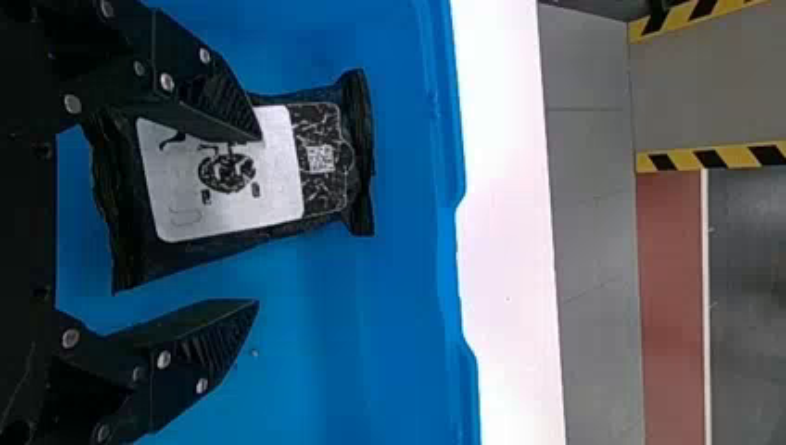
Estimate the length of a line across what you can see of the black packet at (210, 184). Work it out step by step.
Physical size ≈ 13.1 cm
Opposite edges: (97, 203), (373, 159)
Size in the image = √((373 - 97)² + (203 - 159)²) = 279 px
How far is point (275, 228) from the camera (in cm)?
20.9
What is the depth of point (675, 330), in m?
2.360
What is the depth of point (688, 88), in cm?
174.4
